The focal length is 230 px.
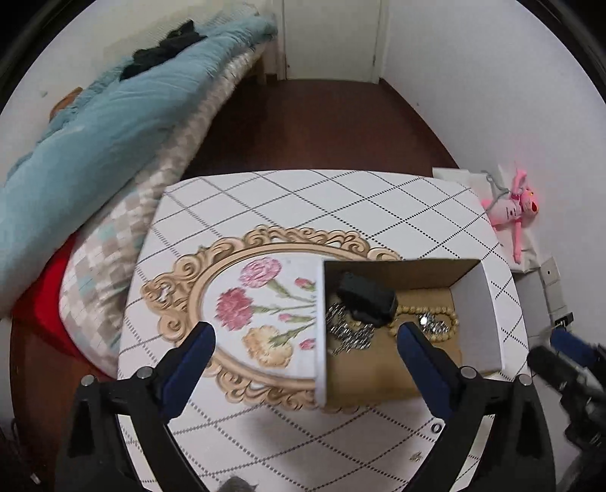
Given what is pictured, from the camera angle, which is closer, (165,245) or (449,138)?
(165,245)

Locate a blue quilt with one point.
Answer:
(113, 125)

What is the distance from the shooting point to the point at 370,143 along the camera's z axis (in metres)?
1.10

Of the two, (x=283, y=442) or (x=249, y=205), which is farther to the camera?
(x=249, y=205)

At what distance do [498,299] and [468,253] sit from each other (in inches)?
3.24

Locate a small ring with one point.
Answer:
(435, 428)

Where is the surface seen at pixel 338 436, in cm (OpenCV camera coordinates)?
(3.4, 17.6, 17.6)

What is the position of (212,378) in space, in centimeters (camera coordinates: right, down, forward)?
(-9.5, 12.6, 20.3)

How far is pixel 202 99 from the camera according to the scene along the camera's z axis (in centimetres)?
49.6

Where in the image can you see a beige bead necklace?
(442,316)

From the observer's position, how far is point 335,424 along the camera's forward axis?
0.18 m

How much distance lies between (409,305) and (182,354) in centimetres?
23.1

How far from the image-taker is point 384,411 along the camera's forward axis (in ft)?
0.61

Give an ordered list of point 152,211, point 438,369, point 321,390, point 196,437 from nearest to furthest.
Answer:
point 438,369, point 321,390, point 196,437, point 152,211

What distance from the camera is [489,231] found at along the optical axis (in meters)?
0.29

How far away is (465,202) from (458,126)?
90.2 cm

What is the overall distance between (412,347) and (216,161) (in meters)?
1.16

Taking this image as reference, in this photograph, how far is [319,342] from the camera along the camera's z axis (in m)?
0.16

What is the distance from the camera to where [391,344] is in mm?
220

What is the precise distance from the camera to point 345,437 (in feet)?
0.57

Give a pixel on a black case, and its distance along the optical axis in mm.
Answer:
(365, 299), 197 mm

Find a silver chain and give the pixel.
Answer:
[350, 335]

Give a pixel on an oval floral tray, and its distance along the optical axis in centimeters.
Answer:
[261, 303], 24.5 centimeters
